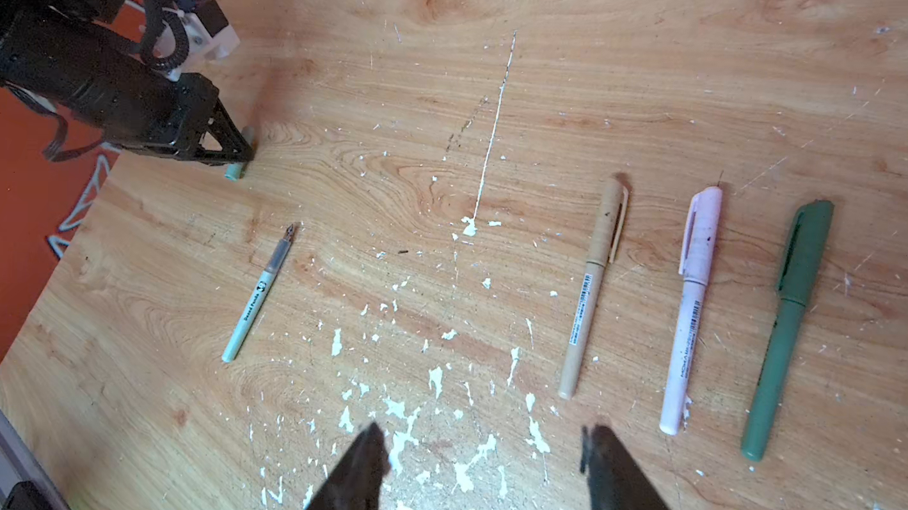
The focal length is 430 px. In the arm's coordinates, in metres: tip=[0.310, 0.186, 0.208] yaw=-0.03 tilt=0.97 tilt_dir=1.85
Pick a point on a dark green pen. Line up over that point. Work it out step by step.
Dark green pen: at (788, 330)
Spot straight below the gripper: (611, 427)
Offset right in the image ≈ 0.100 m
Offset up in the image ≈ 0.043 m
Image right, in the arm's axes = (cos(yaw), sin(yaw)) = (cos(-0.03), sin(-0.03)) = (1.000, -0.030)
Image up, in the arm's axes = (-sin(yaw), cos(yaw)) = (0.030, 1.000)
Move = offset right × image right + offset up × image up = 0.100 × (1.000, -0.030) + 0.043 × (0.030, 1.000) = (0.101, 0.040) m
Goal = tip + move = (0.310, 0.186) + (0.101, 0.040) = (0.411, 0.226) m
Length of the move = √(0.101² + 0.040²) = 0.109 m
Lined up already (within 0.02 m)? 0.109 ≥ 0.02, so no
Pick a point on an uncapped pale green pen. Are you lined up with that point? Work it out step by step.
Uncapped pale green pen: at (260, 292)
Spot straight below the gripper: (611, 427)
Offset right in the image ≈ -0.297 m
Offset up in the image ≈ 0.104 m
Image right, in the arm's axes = (cos(yaw), sin(yaw)) = (cos(-0.03), sin(-0.03)) = (1.000, -0.030)
Image up, in the arm's axes = (-sin(yaw), cos(yaw)) = (0.030, 1.000)
Move = offset right × image right + offset up × image up = -0.297 × (1.000, -0.030) + 0.104 × (0.030, 1.000) = (-0.294, 0.113) m
Goal = tip + move = (0.310, 0.186) + (-0.294, 0.113) = (0.016, 0.299) m
Length of the move = √((-0.294)² + 0.113²) = 0.315 m
Lined up (within 0.02 m)? 0.315 ≥ 0.02, so no
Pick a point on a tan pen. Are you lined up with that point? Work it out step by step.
Tan pen: at (592, 291)
Spot straight below the gripper: (611, 427)
Offset right in the image ≈ 0.000 m
Offset up in the image ≈ 0.074 m
Image right, in the arm's axes = (cos(yaw), sin(yaw)) = (cos(-0.03), sin(-0.03)) = (1.000, -0.030)
Image up, in the arm's axes = (-sin(yaw), cos(yaw)) = (0.030, 1.000)
Move = offset right × image right + offset up × image up = 0.000 × (1.000, -0.030) + 0.074 × (0.030, 1.000) = (0.002, 0.074) m
Goal = tip + move = (0.310, 0.186) + (0.002, 0.074) = (0.312, 0.260) m
Length of the move = √(0.002² + 0.074²) = 0.074 m
Lined up (within 0.02 m)? 0.074 ≥ 0.02, so no
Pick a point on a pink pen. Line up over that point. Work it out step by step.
Pink pen: at (689, 311)
Spot straight below the gripper: (611, 427)
Offset right in the image ≈ 0.053 m
Offset up in the image ≈ 0.057 m
Image right, in the arm's axes = (cos(yaw), sin(yaw)) = (cos(-0.03), sin(-0.03)) = (1.000, -0.030)
Image up, in the arm's axes = (-sin(yaw), cos(yaw)) = (0.030, 1.000)
Move = offset right × image right + offset up × image up = 0.053 × (1.000, -0.030) + 0.057 × (0.030, 1.000) = (0.055, 0.055) m
Goal = tip + move = (0.310, 0.186) + (0.055, 0.055) = (0.365, 0.241) m
Length of the move = √(0.055² + 0.055²) = 0.078 m
Lined up already (within 0.02 m)? 0.078 ≥ 0.02, so no
